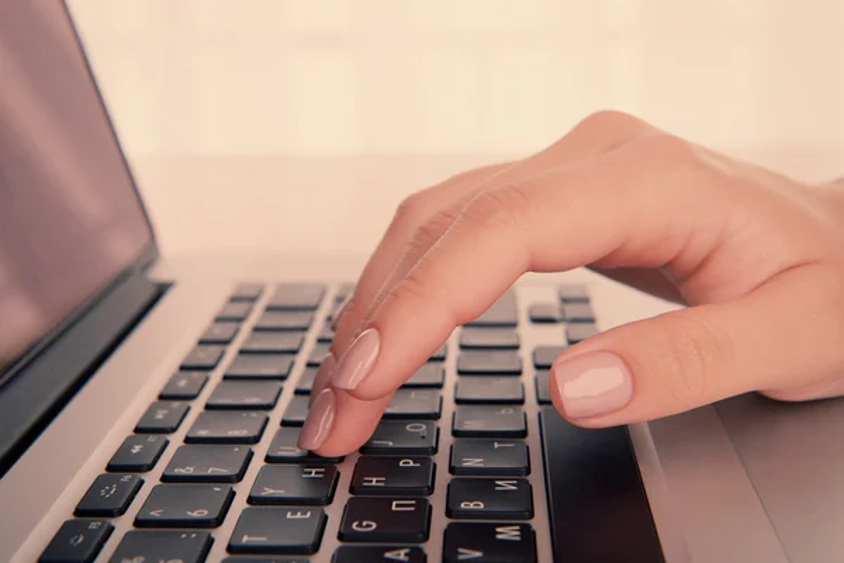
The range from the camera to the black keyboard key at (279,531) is 21.6 cm.
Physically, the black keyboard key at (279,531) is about 1.6 cm in length.
